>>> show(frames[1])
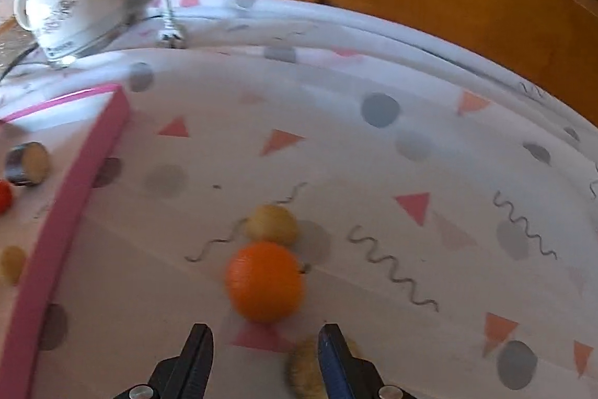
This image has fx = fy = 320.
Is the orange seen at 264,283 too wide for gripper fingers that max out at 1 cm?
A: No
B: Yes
B

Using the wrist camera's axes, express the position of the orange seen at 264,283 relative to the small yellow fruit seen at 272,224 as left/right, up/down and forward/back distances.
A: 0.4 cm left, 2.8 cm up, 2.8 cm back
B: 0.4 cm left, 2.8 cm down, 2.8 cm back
B

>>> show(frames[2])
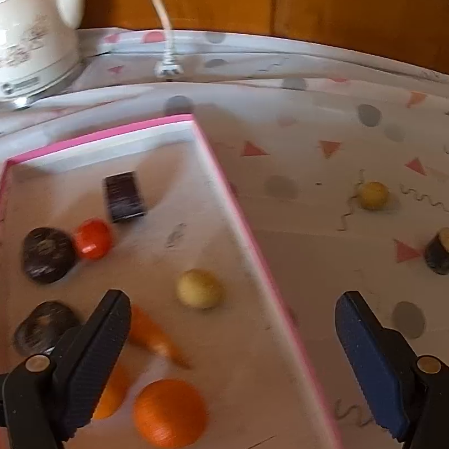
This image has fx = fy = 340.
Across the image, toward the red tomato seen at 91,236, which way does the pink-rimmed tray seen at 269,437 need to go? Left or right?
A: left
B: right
A

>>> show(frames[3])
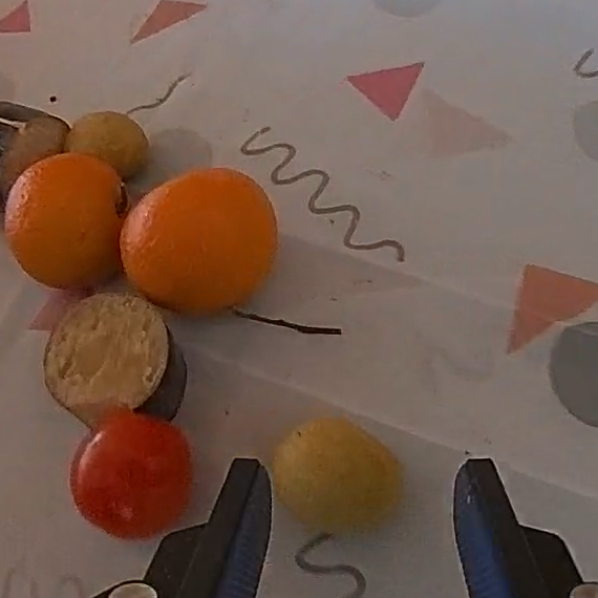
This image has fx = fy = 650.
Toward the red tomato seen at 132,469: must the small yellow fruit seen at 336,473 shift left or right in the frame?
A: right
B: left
B

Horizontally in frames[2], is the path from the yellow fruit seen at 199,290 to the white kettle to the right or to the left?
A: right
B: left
B

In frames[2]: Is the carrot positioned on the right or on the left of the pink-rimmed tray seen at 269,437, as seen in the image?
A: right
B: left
B

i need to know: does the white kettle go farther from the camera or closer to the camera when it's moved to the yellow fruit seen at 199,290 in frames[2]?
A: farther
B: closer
B

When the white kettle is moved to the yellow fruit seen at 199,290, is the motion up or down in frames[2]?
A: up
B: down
B

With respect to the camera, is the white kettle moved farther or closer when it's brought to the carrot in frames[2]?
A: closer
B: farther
A

